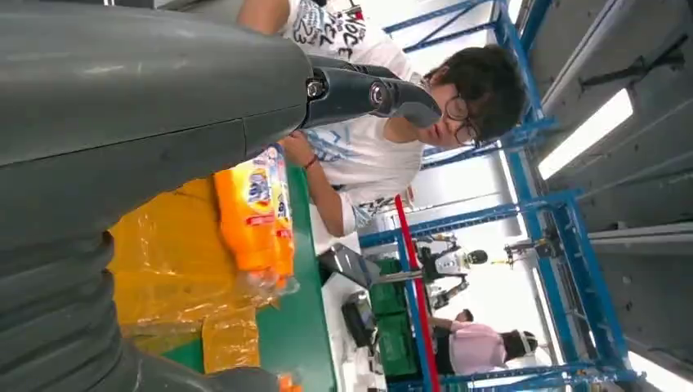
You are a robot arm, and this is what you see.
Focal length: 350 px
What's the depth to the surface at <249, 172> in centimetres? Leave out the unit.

50.9

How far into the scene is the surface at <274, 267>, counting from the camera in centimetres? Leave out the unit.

53.9

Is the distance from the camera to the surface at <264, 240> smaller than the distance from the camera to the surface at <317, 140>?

Yep

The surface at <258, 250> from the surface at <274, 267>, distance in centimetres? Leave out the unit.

4.7

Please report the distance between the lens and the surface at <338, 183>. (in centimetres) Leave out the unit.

100.9

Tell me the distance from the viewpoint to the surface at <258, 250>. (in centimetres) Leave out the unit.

50.8

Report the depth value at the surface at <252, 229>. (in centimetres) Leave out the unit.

49.9

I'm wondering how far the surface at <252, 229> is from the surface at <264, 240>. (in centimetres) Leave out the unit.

2.5

